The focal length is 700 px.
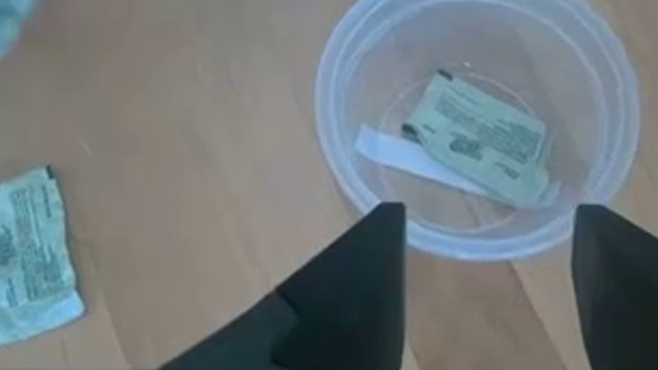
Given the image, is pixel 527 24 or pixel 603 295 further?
pixel 527 24

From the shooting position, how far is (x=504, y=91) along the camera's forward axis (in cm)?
27.3

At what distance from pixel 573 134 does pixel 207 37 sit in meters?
0.154

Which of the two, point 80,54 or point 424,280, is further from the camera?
point 80,54

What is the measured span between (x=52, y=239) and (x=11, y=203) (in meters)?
0.023

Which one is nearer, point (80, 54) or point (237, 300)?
point (237, 300)

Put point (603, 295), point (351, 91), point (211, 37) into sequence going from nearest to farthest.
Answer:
1. point (603, 295)
2. point (351, 91)
3. point (211, 37)

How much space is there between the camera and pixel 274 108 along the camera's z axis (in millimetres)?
280

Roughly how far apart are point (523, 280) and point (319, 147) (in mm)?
92

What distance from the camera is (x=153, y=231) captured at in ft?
0.880

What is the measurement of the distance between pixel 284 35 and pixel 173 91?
50mm

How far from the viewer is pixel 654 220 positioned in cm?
25.3

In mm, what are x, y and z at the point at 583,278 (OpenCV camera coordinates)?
(35, 13, 94)

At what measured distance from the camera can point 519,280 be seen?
0.250 meters

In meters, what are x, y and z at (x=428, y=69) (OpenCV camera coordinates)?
(0.041, -0.047, 0.279)

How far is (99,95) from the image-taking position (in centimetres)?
28.8

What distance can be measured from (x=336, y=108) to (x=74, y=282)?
117 mm

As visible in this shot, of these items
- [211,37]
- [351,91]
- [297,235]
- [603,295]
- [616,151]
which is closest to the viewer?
[603,295]

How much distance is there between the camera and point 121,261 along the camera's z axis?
266mm

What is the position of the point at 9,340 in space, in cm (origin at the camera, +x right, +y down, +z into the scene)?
(-10.9, 5.3, 26.0)

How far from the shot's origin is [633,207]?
25.6cm

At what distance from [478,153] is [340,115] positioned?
0.221 ft

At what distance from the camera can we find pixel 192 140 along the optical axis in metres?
0.278
